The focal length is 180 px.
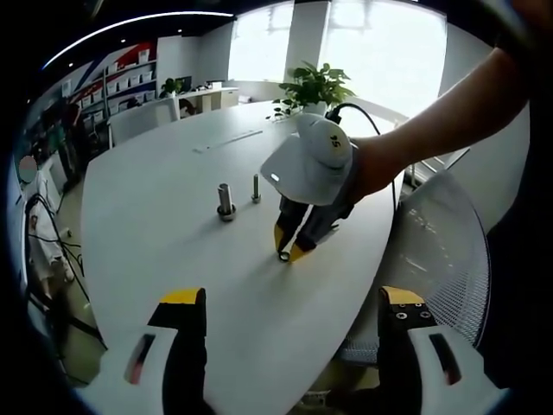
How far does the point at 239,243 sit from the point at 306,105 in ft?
2.94

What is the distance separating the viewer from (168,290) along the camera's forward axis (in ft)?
0.64

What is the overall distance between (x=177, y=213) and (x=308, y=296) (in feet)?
0.91

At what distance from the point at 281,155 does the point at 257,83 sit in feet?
11.45

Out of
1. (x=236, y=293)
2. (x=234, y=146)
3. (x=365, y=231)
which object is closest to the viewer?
(x=236, y=293)

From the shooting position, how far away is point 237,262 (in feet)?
0.83

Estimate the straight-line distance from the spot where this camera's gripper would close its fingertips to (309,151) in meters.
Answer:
0.10

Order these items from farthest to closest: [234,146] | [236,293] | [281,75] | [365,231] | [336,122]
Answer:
[281,75], [234,146], [365,231], [236,293], [336,122]

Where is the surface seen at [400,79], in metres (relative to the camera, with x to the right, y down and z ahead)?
(1.493, -1.729, 1.584)

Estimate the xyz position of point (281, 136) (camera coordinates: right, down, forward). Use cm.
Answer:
(-2.1, -29.9, 68.3)

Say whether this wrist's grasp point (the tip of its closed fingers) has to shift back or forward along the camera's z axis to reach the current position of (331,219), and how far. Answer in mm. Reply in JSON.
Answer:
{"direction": "forward", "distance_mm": 82}

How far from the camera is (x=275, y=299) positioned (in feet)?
0.71

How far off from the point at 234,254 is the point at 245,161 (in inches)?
12.11

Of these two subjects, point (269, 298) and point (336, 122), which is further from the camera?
point (269, 298)

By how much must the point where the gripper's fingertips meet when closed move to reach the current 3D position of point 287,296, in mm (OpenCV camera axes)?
(-3, 53, 107)

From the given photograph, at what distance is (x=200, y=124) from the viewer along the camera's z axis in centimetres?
75.4

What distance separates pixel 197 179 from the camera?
399 millimetres

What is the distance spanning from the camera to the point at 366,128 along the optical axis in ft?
3.35

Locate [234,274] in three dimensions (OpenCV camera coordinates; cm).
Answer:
(-7.2, 8.7, 23.7)

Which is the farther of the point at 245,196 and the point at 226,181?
the point at 226,181

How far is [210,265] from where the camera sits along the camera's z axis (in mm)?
241

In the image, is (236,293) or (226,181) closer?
(236,293)

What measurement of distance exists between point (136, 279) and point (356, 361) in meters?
0.32

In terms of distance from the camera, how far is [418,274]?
264mm

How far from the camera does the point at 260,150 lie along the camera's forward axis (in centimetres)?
55.7

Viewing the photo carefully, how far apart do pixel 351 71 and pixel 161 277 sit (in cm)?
285.9

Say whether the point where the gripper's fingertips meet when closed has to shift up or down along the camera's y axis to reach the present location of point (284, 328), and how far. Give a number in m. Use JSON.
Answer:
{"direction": "down", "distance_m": 0.082}
